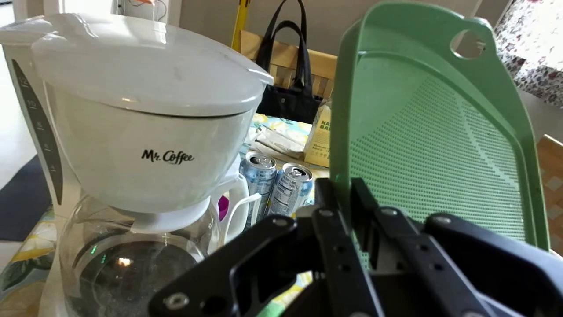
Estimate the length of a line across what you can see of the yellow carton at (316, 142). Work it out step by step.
Actual span ≈ 13.9 cm
Endpoints: (316, 164), (317, 110)
Span in the image = sqrt((317 - 316)^2 + (164 - 110)^2) = 54 px
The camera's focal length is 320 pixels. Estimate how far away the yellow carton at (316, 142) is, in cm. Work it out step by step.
Distance from the camera = focal length * actual span / span in the image = 320 * 13.9 / 54 = 82.4 cm
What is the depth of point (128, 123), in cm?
18.6
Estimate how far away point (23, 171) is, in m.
1.31
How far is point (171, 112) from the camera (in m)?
0.19
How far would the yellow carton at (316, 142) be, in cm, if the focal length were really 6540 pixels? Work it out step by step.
Distance from the camera = focal length * actual span / span in the image = 6540 * 13.9 / 54 = 1683.4 cm
